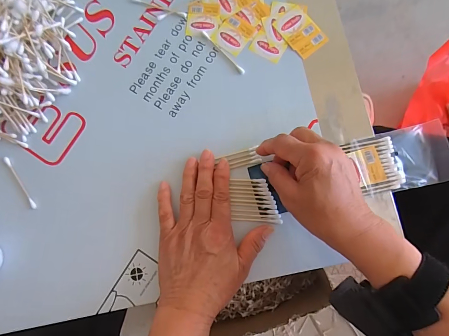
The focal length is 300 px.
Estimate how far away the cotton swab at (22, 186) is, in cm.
34.9
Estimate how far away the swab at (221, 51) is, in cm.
35.5
